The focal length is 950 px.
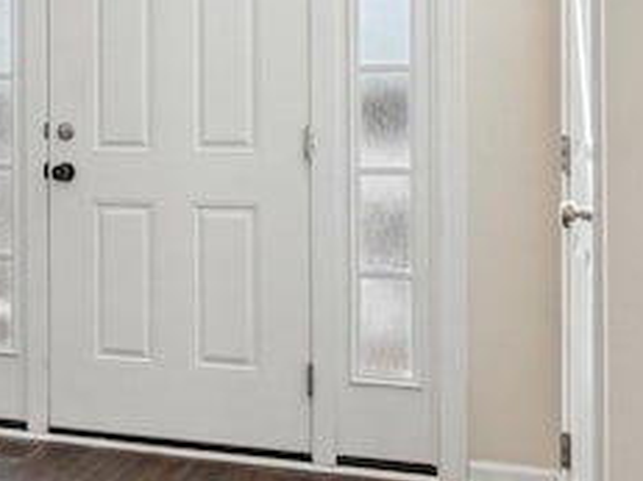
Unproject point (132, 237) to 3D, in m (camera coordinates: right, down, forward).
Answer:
(-0.67, -0.01, 3.30)

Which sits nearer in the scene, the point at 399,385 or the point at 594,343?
the point at 594,343

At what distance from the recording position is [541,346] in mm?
3107

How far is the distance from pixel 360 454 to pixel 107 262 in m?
1.06

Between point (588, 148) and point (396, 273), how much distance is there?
114 cm

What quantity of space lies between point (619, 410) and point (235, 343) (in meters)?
1.85

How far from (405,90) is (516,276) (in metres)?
0.67

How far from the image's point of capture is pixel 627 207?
5.11 feet

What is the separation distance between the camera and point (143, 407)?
3362mm

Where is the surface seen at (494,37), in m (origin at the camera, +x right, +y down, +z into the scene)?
(0.52, -0.64, 3.01)

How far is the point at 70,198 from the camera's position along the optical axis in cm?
331

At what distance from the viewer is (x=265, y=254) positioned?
3223mm

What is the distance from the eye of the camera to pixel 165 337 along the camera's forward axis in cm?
332

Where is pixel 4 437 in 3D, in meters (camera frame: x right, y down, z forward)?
(-1.14, 0.71, 3.39)

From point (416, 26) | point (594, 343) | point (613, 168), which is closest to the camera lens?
point (613, 168)

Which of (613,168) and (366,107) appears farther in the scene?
(366,107)

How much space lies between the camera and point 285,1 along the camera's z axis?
3.10 metres

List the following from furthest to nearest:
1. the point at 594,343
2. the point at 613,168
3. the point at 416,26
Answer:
the point at 416,26 > the point at 594,343 > the point at 613,168

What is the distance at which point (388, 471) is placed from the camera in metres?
3.22

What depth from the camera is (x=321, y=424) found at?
3.24 m

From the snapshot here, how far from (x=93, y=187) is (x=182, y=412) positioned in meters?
0.84

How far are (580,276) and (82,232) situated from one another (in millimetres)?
1722
